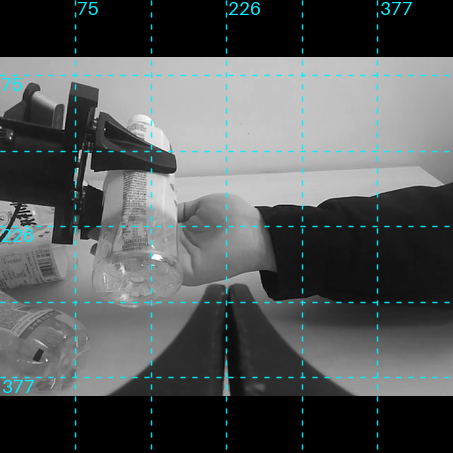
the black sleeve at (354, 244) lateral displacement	11 centimetres right
